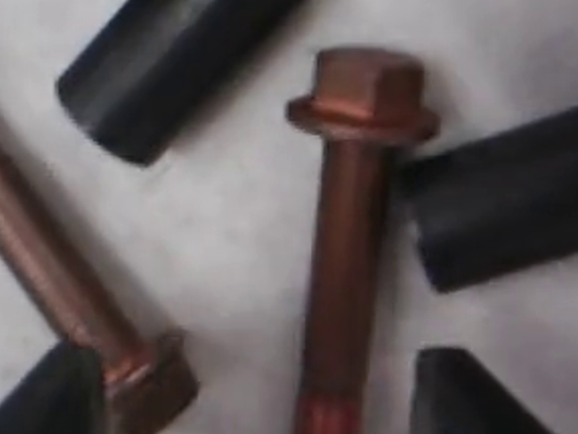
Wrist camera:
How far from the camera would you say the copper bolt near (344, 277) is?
5.3in
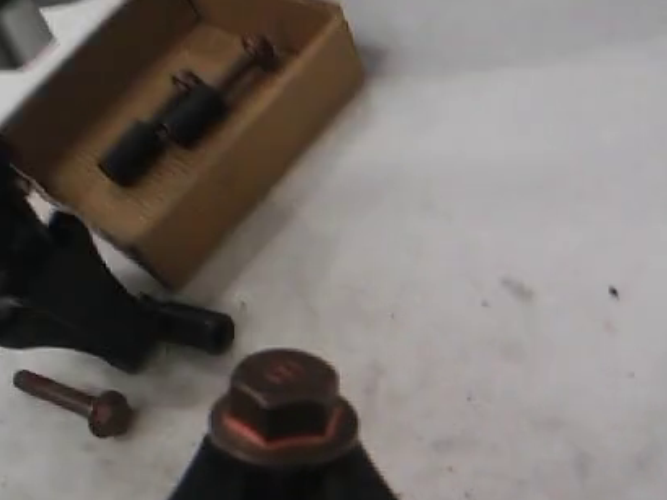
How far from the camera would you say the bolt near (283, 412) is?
3.9in
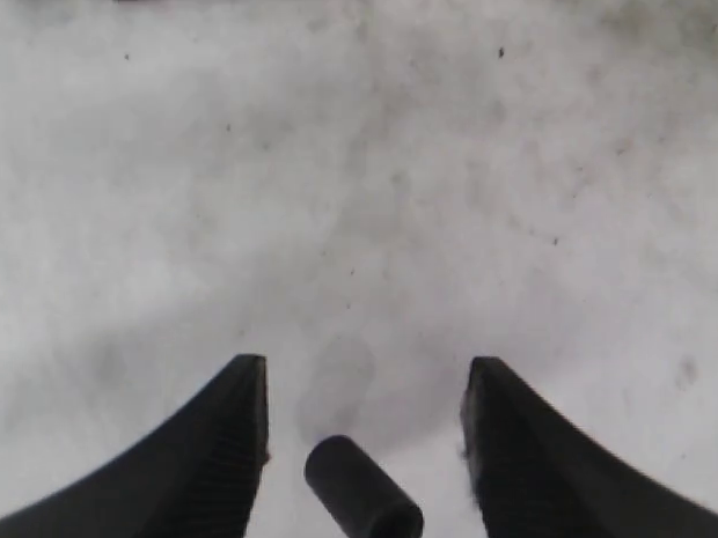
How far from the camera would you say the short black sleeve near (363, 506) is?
5.8in
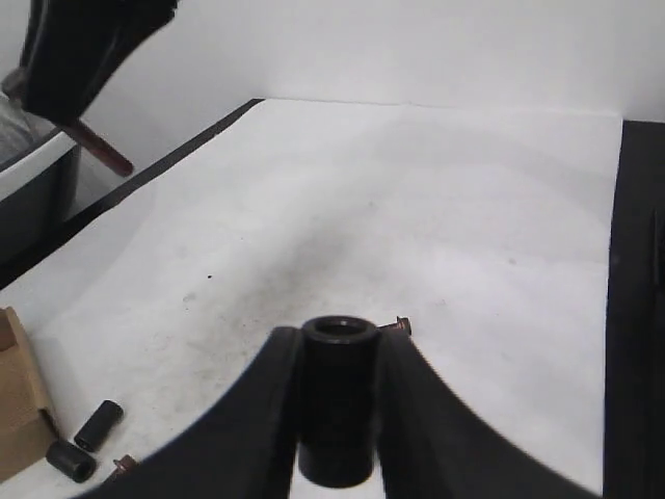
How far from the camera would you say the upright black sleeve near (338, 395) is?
4.2in
